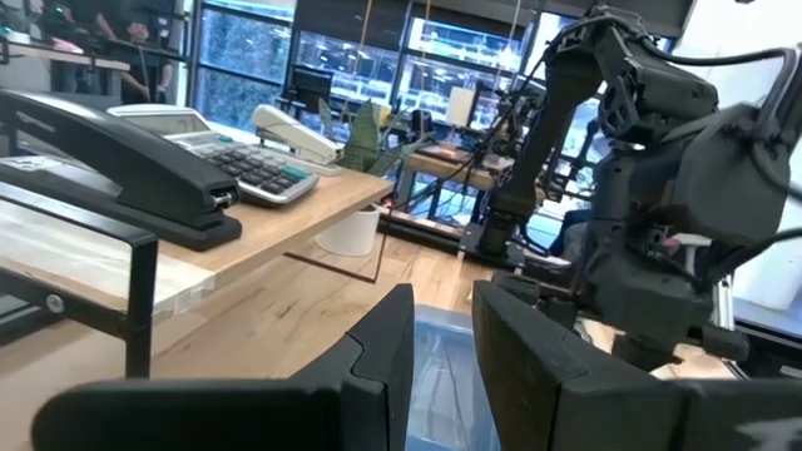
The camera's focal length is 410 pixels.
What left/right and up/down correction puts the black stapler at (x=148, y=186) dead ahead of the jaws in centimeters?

14.9 cm to the left; 0.3 cm up

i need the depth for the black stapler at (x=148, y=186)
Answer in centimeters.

21.7 cm

